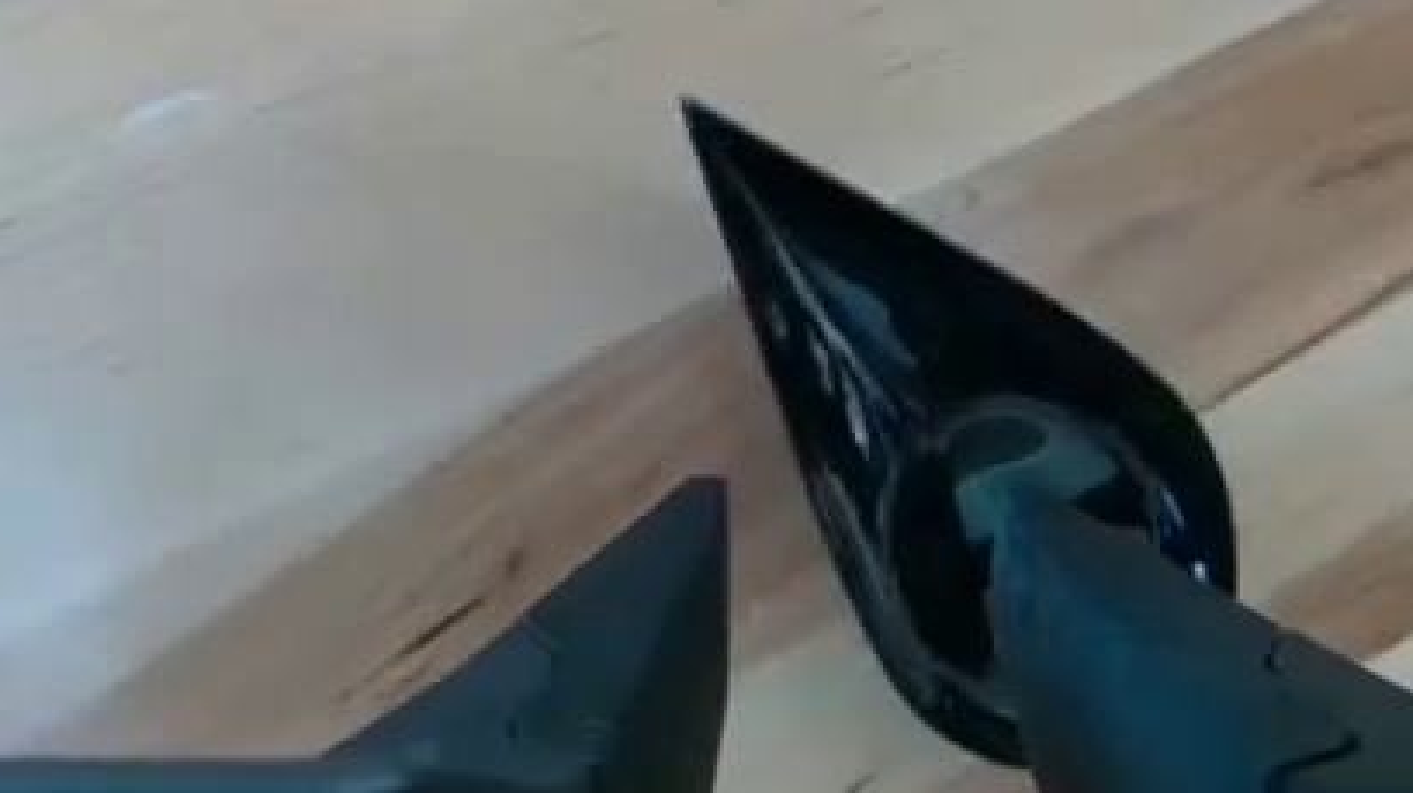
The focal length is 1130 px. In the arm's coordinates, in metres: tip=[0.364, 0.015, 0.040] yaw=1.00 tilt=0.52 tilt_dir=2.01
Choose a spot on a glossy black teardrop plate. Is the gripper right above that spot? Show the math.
Glossy black teardrop plate: at (954, 386)
Going straight down, the gripper lands at: (871, 540)
Gap right in the image ~ 0.009 m
Gap up in the image ~ 0.016 m
Image right, in the arm's axes = (cos(yaw), sin(yaw)) = (cos(1.00), sin(1.00)) = (0.540, 0.841)
Image up, in the arm's axes = (-sin(yaw), cos(yaw)) = (-0.841, 0.540)
Move = gap right * image right + gap up * image up = 0.009 * (0.540, 0.841) + 0.016 * (-0.841, 0.540) = (-0.009, 0.016) m
New position = tip + move = (0.364, 0.015) + (-0.009, 0.016) = (0.355, 0.031) m
Length of the move = sqrt((-0.009)**2 + 0.016**2) = 0.018 m
Lined up (within 0.02 m)? 0.018 < 0.02, so yes
